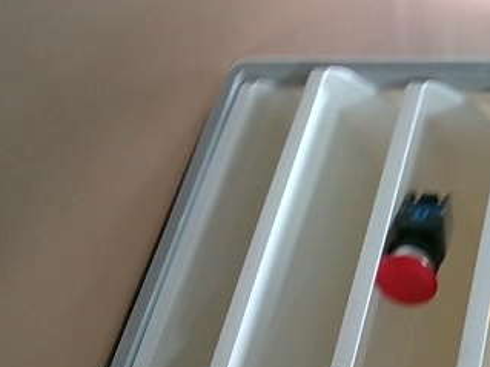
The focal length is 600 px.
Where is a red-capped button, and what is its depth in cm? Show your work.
Location: (404, 277)
Endpoints: (378, 271), (436, 285)
Span in the image = sqrt((436 - 378)^2 + (285 - 271)^2) = 60 px
Physical span ≈ 3.5 cm
Depth = focal length * physical span / span in the image = 600 * 3.5 / 60 = 35.0 cm
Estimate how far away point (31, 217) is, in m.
0.316
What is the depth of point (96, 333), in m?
0.367
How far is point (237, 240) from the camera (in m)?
0.405
